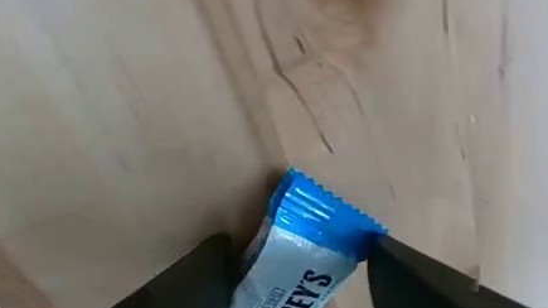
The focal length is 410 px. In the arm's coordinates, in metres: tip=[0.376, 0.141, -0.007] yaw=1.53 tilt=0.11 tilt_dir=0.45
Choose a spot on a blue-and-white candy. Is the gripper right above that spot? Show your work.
Blue-and-white candy: pixel (287, 284)
Going straight down, the gripper lands at: (304, 249)
Gap right in the picture ~ -0.005 m
Gap up in the picture ~ -0.002 m
Picture right, in the arm's axes = (cos(yaw), sin(yaw)) = (cos(1.53), sin(1.53)) = (0.041, 0.999)
Picture up, in the arm's axes = (-sin(yaw), cos(yaw)) = (-0.999, 0.041)
Move = gap right * picture right + gap up * picture up = -0.005 * (0.041, 0.999) + (-0.002) * (-0.999, 0.041) = (0.002, -0.005) m
New position = tip + move = (0.376, 0.141) + (0.002, -0.005) = (0.378, 0.136) m
Distance to move = sqrt(0.002**2 + (-0.005)**2) = 0.005 m
Lined up (within 0.02 m)? 0.005 < 0.02, so yes
